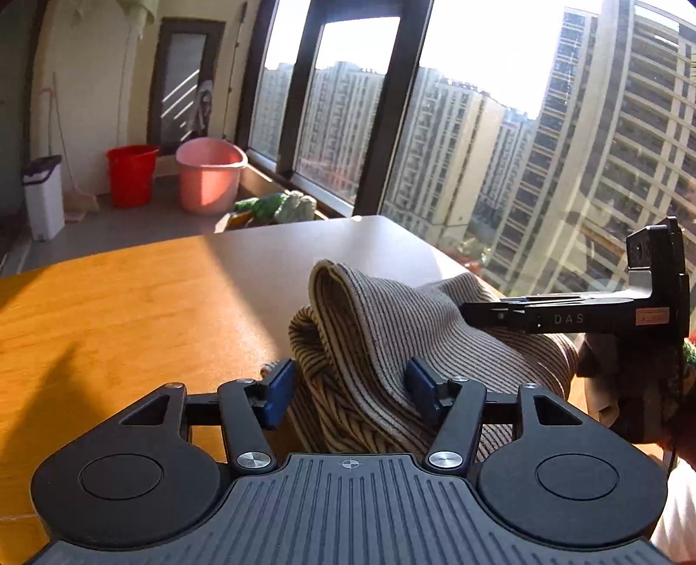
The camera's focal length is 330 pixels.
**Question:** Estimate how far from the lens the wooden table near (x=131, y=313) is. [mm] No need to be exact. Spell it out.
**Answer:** Two hundred twenty-two millimetres

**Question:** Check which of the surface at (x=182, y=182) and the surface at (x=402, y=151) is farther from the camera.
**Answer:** The surface at (x=182, y=182)

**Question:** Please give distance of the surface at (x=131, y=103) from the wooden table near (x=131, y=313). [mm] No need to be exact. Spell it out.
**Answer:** Two thousand eighty-three millimetres

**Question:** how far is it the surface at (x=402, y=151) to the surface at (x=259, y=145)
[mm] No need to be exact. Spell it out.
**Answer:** One thousand two hundred eighty-two millimetres

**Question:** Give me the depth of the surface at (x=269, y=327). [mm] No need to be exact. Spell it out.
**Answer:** Two hundred fifty-one millimetres

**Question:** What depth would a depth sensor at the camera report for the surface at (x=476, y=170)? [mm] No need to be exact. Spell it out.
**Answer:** Nine hundred thirty-seven millimetres

